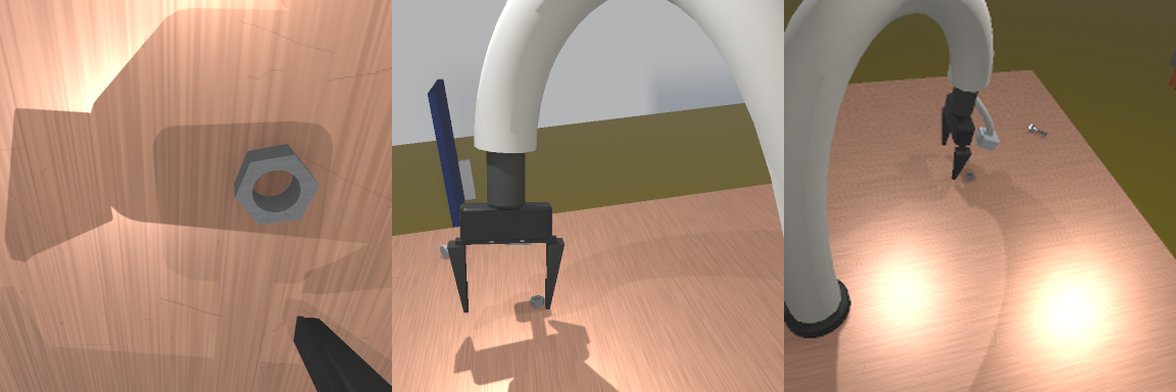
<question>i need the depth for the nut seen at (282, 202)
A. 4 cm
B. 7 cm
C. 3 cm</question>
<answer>B</answer>
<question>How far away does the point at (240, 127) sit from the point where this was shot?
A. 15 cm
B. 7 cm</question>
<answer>B</answer>
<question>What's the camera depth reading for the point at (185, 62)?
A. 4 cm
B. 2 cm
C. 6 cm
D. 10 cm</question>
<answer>C</answer>
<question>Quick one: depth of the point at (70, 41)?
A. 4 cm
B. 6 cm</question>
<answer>B</answer>
